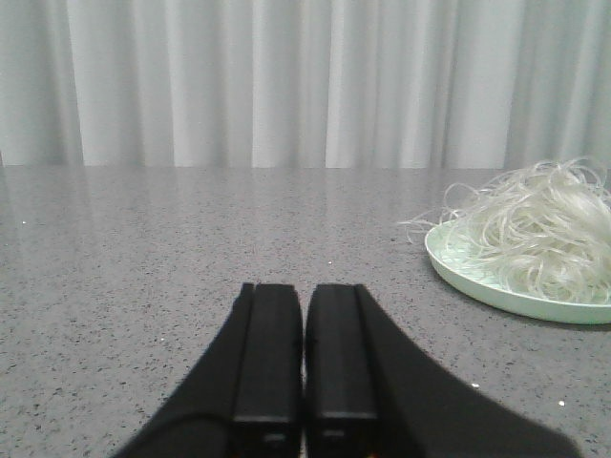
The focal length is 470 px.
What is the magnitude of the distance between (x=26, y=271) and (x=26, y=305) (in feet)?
0.220

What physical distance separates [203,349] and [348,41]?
589mm

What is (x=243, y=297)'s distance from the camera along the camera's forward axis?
0.107 metres

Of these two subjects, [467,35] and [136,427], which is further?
[467,35]

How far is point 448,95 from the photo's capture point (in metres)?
0.799

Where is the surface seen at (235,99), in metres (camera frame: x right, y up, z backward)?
(-0.120, 0.183, -0.794)

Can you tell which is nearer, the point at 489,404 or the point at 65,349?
the point at 489,404

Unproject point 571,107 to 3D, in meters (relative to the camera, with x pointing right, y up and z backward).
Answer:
(0.440, 0.167, -0.785)

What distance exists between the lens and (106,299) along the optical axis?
1.179 ft

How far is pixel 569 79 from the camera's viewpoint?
775 millimetres

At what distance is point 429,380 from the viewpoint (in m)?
0.075

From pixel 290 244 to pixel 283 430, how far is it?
39.3cm

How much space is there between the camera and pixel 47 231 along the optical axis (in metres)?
0.500

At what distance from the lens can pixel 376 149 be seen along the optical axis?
82.1cm

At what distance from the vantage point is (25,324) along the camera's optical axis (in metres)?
0.324

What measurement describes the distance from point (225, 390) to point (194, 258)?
36.9cm

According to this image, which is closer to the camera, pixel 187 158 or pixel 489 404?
pixel 489 404

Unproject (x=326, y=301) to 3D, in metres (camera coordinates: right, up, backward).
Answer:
(0.005, -0.021, -0.108)

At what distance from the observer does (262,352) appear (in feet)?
0.283

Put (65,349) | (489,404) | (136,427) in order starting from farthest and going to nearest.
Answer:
1. (65,349)
2. (136,427)
3. (489,404)

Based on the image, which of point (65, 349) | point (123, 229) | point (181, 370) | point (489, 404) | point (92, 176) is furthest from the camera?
point (92, 176)

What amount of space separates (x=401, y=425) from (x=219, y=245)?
406mm
